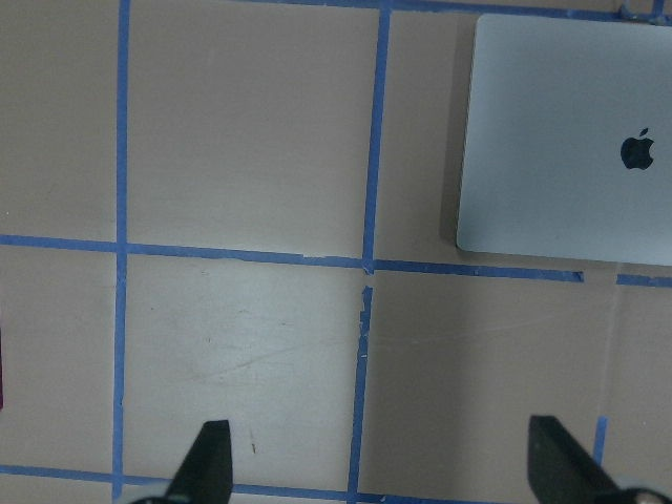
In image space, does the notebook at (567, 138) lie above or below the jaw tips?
above
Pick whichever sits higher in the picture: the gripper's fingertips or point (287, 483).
the gripper's fingertips
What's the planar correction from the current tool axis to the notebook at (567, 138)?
right by 19.3 cm and up by 13.0 cm
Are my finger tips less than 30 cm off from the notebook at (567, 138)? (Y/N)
N
